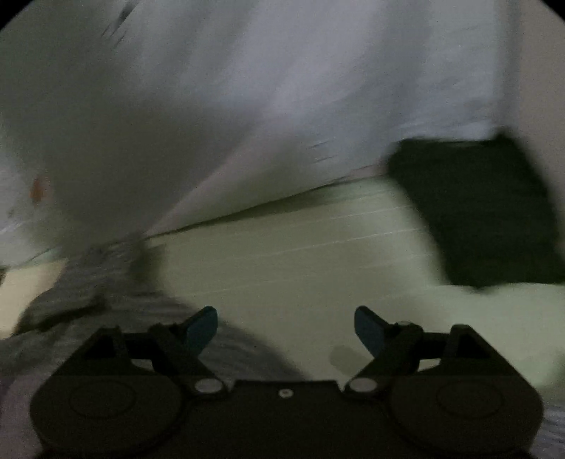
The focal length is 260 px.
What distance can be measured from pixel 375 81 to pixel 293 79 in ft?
0.343

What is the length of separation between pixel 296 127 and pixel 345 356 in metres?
0.251

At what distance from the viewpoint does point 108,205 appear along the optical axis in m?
0.311

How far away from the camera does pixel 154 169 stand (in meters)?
0.292

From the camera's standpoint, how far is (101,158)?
0.258 m

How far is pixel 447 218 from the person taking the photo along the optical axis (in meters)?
0.255

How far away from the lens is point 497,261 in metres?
0.206

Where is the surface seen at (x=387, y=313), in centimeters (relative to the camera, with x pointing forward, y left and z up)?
(23.0, -9.7, -6.5)

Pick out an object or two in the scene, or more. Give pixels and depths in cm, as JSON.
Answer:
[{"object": "white sheet", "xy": [247, 106], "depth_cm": 26.3}]

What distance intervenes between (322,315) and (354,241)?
10.6 centimetres

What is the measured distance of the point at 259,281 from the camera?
0.282 m

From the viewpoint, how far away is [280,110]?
274 mm

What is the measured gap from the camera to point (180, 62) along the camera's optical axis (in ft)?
0.687

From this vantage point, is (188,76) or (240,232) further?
(240,232)

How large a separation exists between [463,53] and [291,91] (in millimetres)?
276

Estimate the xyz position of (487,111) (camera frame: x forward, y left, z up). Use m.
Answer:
(0.294, -0.335, 0.219)

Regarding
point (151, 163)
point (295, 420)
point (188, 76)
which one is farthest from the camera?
point (151, 163)

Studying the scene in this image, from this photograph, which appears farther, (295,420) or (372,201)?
(372,201)
